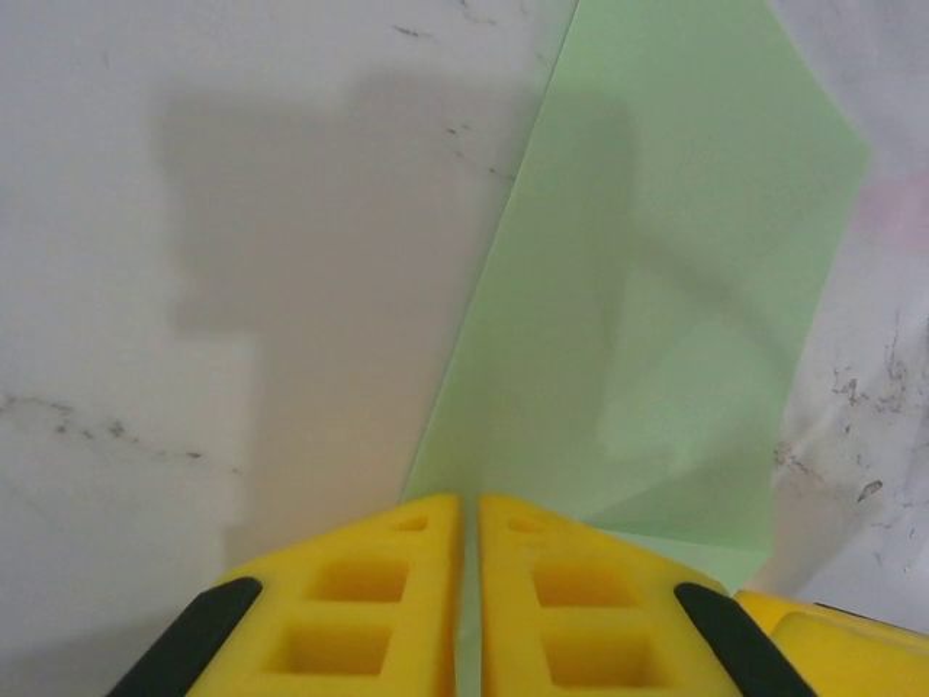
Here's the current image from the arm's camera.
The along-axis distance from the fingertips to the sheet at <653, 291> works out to 3.1 centimeters.
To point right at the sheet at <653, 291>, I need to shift 3.5 centimeters to the right and 2.9 centimeters up.
